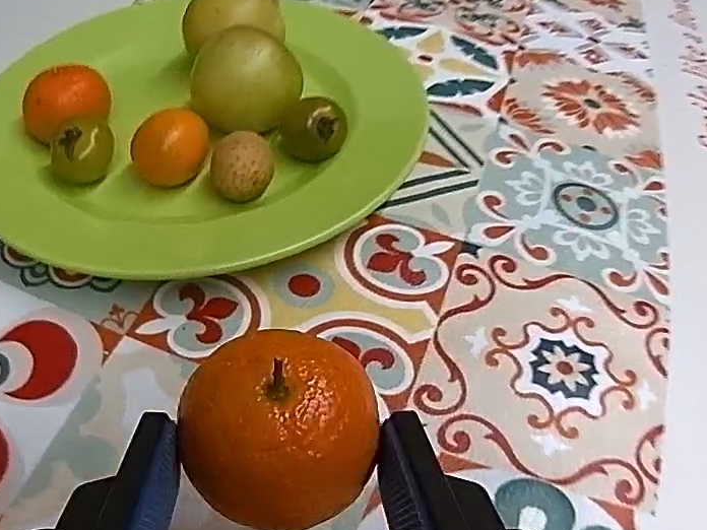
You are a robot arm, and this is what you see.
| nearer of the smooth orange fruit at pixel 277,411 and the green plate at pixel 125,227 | smooth orange fruit |
